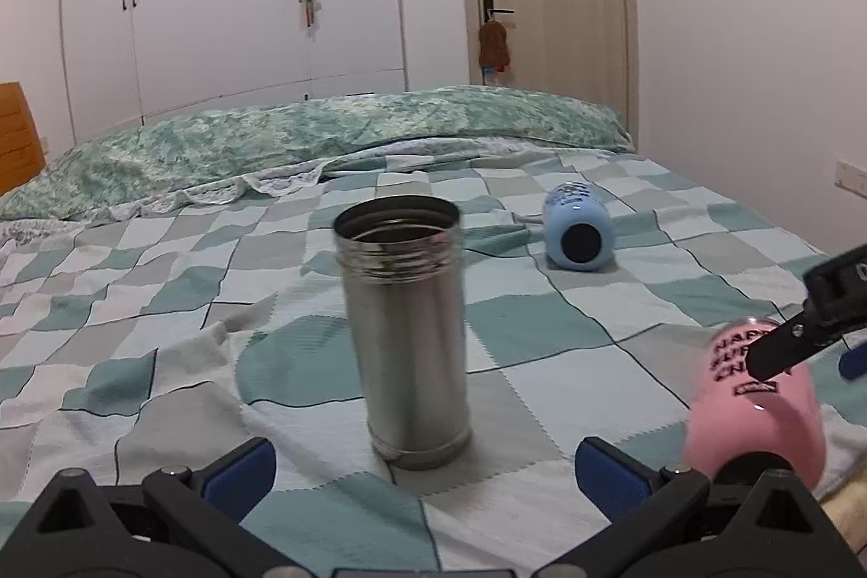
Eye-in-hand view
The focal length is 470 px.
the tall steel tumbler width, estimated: 5.6 cm
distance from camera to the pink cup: 18.3 cm
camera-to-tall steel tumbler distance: 20.0 cm
